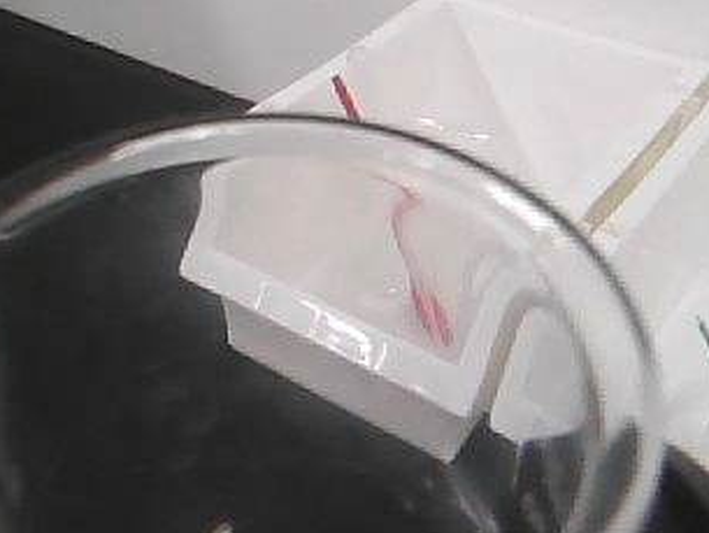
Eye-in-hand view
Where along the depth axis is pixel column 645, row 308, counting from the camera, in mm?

About 559mm.

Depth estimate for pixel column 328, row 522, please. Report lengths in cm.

About 12.9cm.

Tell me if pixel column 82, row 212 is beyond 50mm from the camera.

Yes.

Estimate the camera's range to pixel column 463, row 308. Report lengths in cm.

About 11.9cm.

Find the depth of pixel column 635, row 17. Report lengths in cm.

About 60.9cm.

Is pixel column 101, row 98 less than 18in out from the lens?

No.

